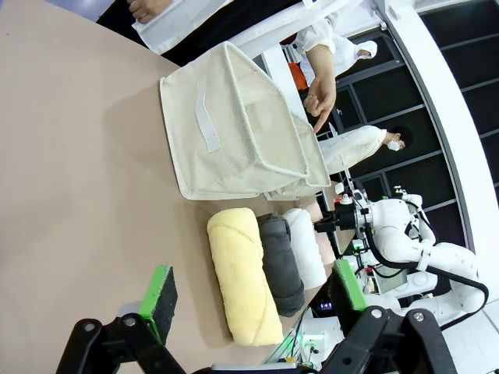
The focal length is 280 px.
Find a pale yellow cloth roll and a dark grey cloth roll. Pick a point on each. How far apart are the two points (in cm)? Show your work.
Pale yellow cloth roll: pixel (241, 284), depth ≈ 39.6 cm
Dark grey cloth roll: pixel (283, 265), depth ≈ 52.8 cm
Offset across the image ≈ 7.8 cm
Depth offset = 52.8 - 39.6 = 13.2 cm
Total distance = √(offset across the image² + depth offset²) = √(7.8² + 13.2²) = 15.3 cm
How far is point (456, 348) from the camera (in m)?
2.408
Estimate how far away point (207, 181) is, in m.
0.410
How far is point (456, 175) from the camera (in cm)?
343.2
